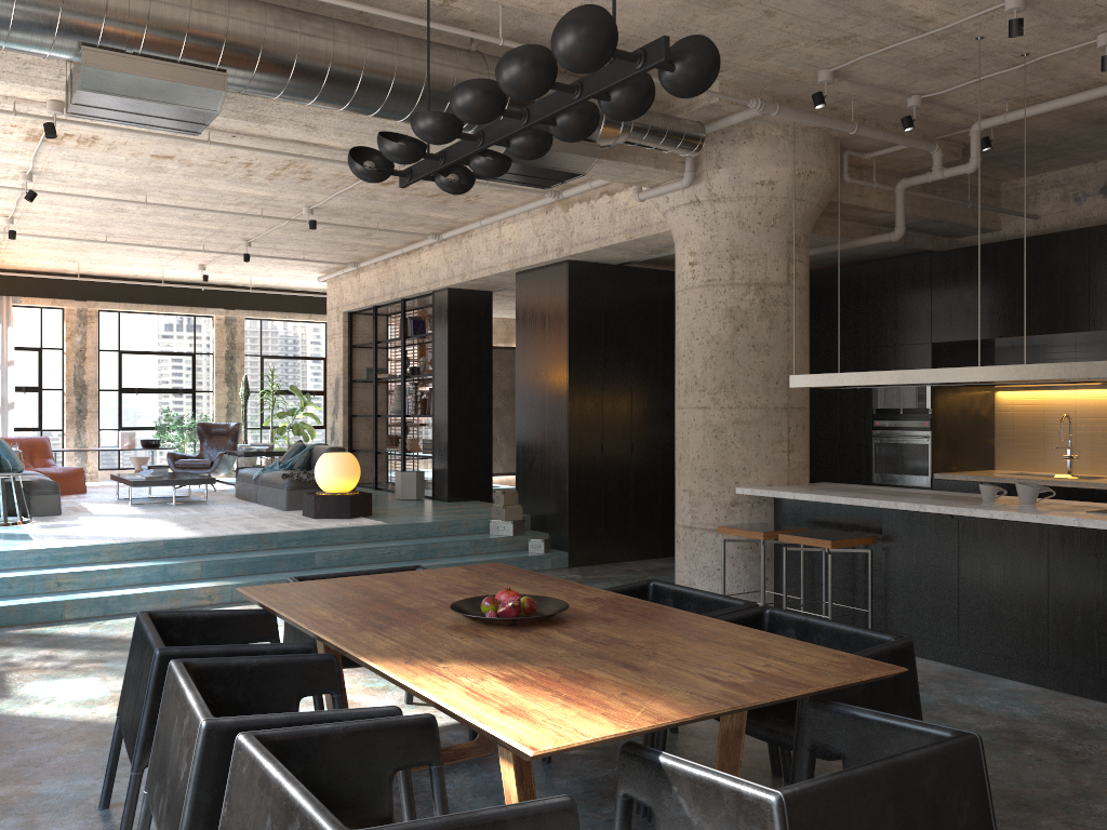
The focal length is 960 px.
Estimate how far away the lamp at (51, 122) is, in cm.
662.7
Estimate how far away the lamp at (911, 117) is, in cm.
690.2
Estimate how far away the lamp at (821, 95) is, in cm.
639.2
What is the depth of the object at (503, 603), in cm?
351.0
